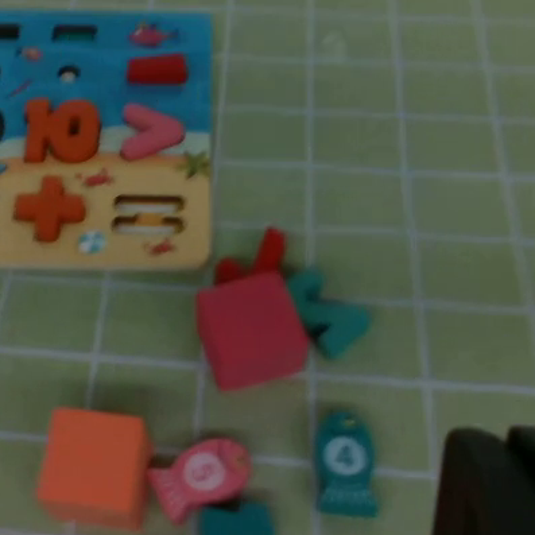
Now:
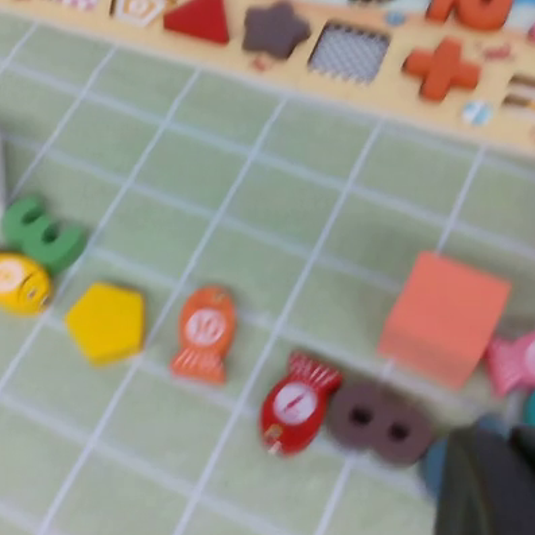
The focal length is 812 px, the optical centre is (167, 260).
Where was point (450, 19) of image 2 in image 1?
[48, 157]
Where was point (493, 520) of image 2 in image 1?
on the gripper
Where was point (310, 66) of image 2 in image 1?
out of view
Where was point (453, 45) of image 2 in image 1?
[54, 183]
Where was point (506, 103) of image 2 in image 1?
[116, 224]
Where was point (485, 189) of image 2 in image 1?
[118, 312]
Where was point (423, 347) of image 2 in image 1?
[83, 505]
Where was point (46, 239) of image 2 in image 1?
out of view
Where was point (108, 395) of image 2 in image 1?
out of view
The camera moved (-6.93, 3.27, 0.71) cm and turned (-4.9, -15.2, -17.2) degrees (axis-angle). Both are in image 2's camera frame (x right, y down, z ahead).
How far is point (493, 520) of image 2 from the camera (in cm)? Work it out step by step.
In image 1: it moves with the camera, so can't triangulate
Depth ~ 8.7 cm
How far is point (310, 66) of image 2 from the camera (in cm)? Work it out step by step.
In image 1: out of view, so can't triangulate
Depth ~ 41.1 cm
